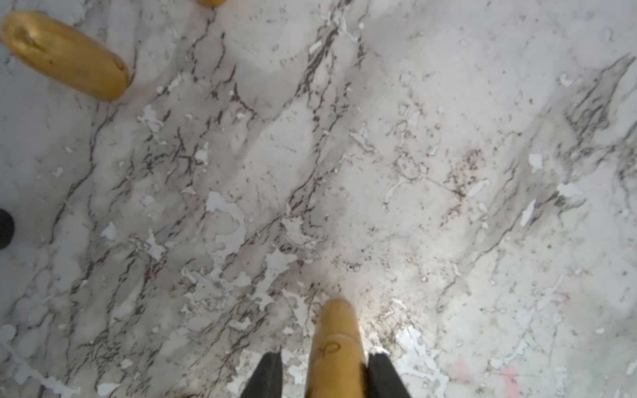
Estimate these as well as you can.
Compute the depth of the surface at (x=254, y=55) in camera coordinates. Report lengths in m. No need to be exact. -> 0.12m
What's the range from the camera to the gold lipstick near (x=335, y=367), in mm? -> 85mm
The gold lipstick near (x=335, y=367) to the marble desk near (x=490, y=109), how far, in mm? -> 116mm
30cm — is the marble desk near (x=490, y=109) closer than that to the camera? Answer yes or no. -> yes
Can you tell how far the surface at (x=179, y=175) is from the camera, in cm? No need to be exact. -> 13cm
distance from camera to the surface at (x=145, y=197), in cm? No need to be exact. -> 13cm
